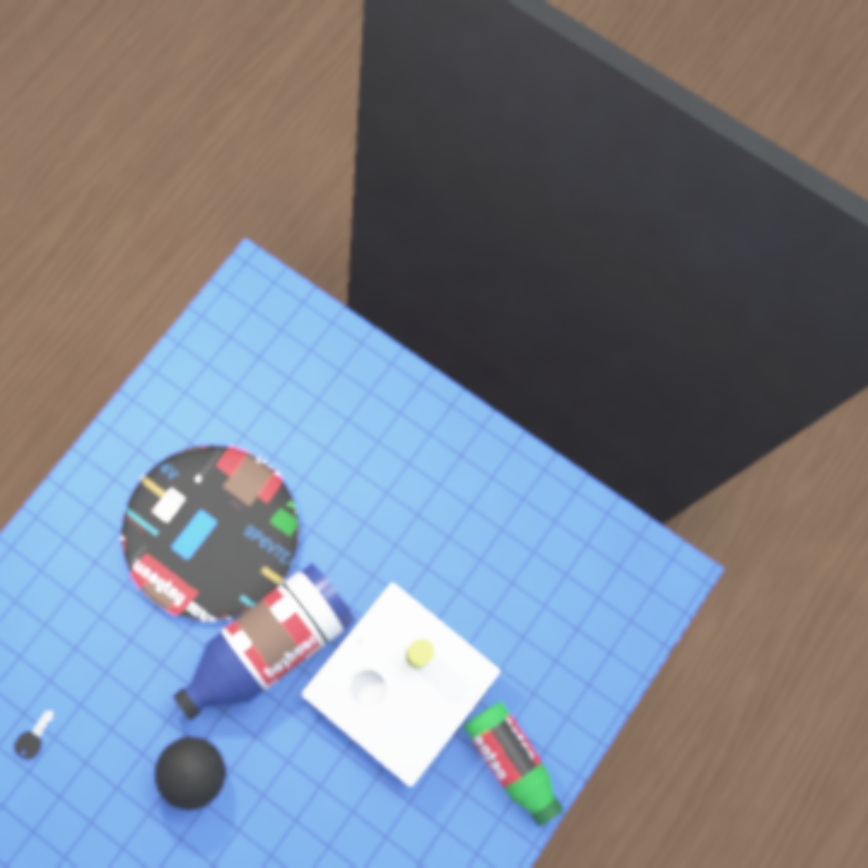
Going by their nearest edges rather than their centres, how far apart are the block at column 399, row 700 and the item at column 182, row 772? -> 9.2 centimetres
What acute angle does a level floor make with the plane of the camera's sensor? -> 17 degrees
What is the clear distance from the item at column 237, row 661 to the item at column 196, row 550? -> 0.7 centimetres
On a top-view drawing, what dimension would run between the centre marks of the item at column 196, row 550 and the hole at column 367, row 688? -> 21.9 centimetres
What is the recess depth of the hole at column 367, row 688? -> 2.2 centimetres
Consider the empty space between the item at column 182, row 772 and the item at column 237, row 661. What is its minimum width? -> 1.3 centimetres
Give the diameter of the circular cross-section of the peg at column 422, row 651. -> 2.5 centimetres
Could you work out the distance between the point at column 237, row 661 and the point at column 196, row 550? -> 14.1 centimetres
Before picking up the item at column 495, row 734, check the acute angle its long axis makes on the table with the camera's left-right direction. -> 56 degrees
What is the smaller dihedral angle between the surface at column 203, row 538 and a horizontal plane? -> 0 degrees
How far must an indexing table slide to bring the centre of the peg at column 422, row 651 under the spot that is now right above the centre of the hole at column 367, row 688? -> 5.6 centimetres
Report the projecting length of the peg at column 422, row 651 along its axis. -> 4.8 centimetres
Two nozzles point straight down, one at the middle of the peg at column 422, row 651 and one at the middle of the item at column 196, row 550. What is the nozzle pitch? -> 23.8 centimetres
